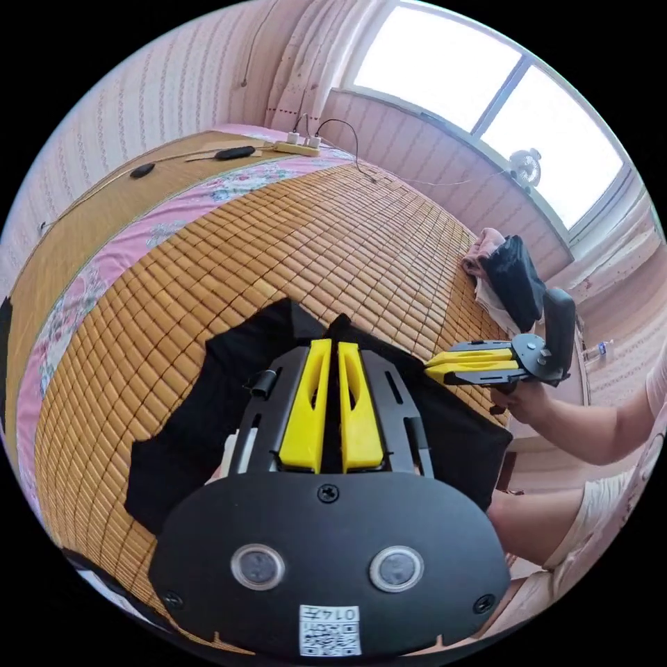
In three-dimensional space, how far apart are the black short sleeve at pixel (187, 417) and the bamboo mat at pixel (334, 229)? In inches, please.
The black short sleeve at pixel (187, 417) and the bamboo mat at pixel (334, 229) are 16.8 inches apart.
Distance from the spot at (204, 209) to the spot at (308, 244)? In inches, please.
The spot at (204, 209) lies at a distance from the spot at (308, 244) of about 10.4 inches.
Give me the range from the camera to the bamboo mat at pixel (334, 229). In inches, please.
From the lens, the bamboo mat at pixel (334, 229) is about 15.2 inches away.
